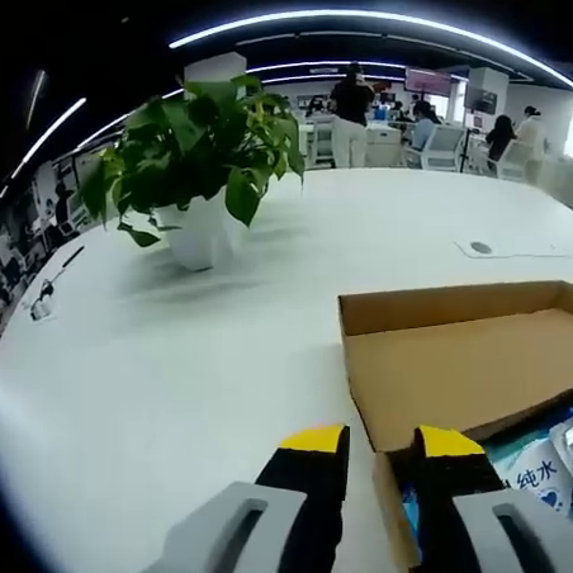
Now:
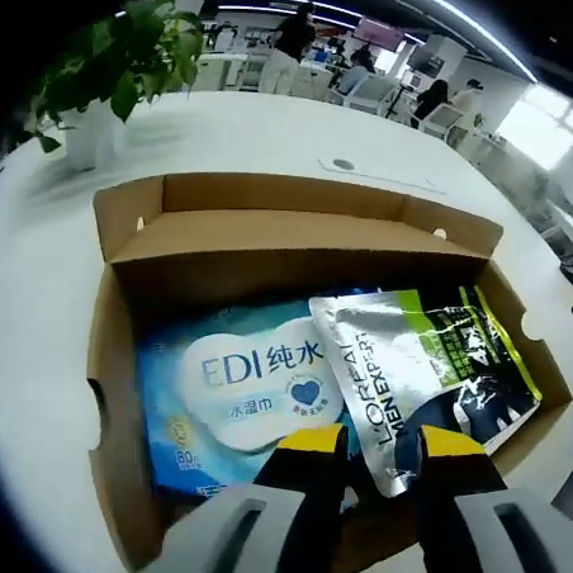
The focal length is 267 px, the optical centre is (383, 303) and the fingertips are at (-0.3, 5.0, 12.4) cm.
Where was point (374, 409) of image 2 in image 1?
out of view
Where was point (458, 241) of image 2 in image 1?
out of view
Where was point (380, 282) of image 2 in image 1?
out of view
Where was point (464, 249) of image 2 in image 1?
out of view
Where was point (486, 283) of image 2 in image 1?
out of view
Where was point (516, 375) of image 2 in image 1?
out of view
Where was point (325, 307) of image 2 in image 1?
[560, 434]
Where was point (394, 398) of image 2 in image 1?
out of view
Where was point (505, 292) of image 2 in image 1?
out of view
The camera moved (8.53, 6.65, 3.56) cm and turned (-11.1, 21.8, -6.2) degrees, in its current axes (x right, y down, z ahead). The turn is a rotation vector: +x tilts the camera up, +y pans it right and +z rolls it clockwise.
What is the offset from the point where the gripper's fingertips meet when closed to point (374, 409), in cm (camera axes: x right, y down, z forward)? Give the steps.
Same point in image 1: out of view, so can't triangulate
Estimated depth ~ 12.8 cm
Right of the camera ~ -0.5 cm
Down from the camera ~ 5.4 cm
From the fingertips = (right, down, depth) - fingertips = (-0.5, 5.4, 12.8) - (-0.3, 5.0, 12.4) = (-0.2, 0.4, 0.4) cm
Between the fingers? yes
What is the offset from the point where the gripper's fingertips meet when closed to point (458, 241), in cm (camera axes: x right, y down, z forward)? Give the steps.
Same point in image 1: out of view, so can't triangulate
Estimated depth ~ 26.9 cm
Right of the camera ~ 7.9 cm
Down from the camera ~ -6.5 cm
From the fingertips = (right, down, depth) - fingertips = (7.9, -6.5, 26.9) - (-0.3, 5.0, 12.4) = (8.2, -11.5, 14.5) cm
Between the fingers? no
